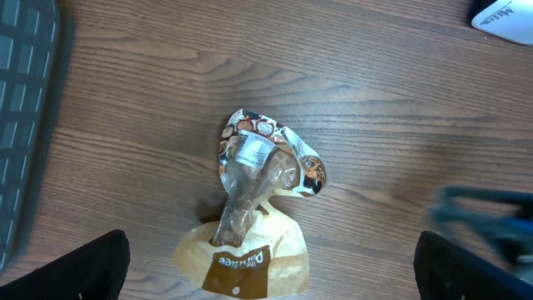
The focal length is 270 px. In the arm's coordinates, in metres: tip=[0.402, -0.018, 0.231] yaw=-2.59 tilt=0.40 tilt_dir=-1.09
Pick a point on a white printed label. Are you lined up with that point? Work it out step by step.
White printed label: at (256, 146)
Going straight down, the gripper lands at: (261, 172)
Error right in the image ≈ -0.007 m
Error up in the image ≈ 0.028 m
Image right, in the arm's axes = (cos(yaw), sin(yaw)) = (cos(-2.59), sin(-2.59)) = (-0.852, -0.524)
Image up, in the arm's axes = (-sin(yaw), cos(yaw)) = (0.524, -0.852)
Move = error right * image right + error up * image up = -0.007 * (-0.852, -0.524) + 0.028 * (0.524, -0.852) = (0.021, -0.020) m
Target = tip + move = (0.402, -0.018) + (0.021, -0.020) = (0.423, -0.038) m
Distance to move = sqrt(0.021^2 + (-0.020)^2) = 0.029 m
Lined up (within 0.02 m)? 0.029 >= 0.02, so no
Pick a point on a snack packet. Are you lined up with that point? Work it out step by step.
Snack packet: at (239, 255)
Going straight down, the gripper lands at: (261, 172)
Error right in the image ≈ -0.022 m
Error up in the image ≈ -0.090 m
Image right, in the arm's axes = (cos(yaw), sin(yaw)) = (cos(-2.59), sin(-2.59)) = (-0.852, -0.524)
Image up, in the arm's axes = (-sin(yaw), cos(yaw)) = (0.524, -0.852)
Move = error right * image right + error up * image up = -0.022 * (-0.852, -0.524) + (-0.090) * (0.524, -0.852) = (-0.028, 0.088) m
Target = tip + move = (0.402, -0.018) + (-0.028, 0.088) = (0.374, 0.070) m
Distance to move = sqrt((-0.028)^2 + 0.088^2) = 0.092 m
Lined up (within 0.02 m)? 0.092 >= 0.02, so no
